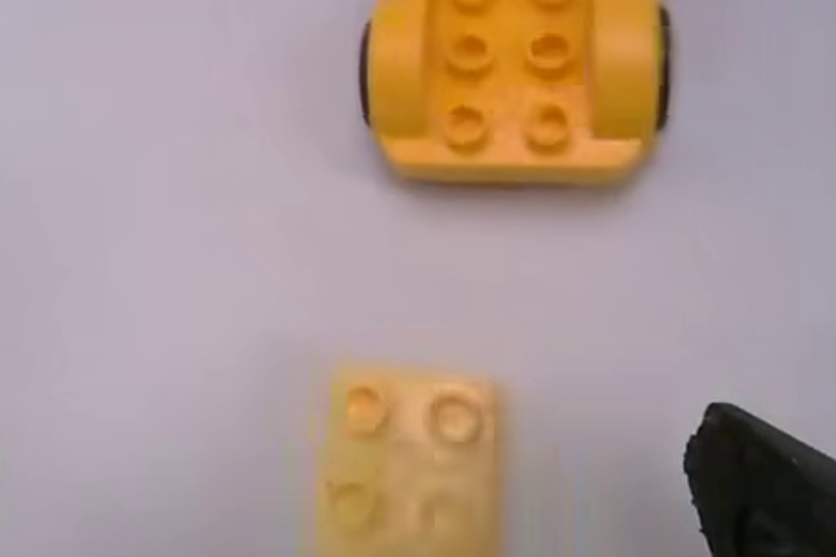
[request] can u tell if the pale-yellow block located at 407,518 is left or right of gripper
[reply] right
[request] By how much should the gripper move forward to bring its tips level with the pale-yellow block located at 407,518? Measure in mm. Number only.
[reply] 15
